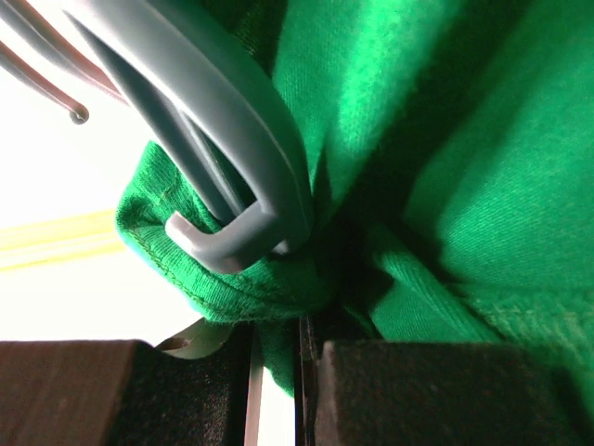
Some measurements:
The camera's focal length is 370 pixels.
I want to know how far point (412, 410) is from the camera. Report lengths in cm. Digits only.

3.0

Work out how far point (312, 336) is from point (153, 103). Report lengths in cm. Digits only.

5.4

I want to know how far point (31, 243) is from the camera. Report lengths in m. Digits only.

0.309

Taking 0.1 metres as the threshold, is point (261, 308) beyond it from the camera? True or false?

False.

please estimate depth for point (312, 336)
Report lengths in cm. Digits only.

7.7

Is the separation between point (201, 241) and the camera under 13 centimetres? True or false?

True.

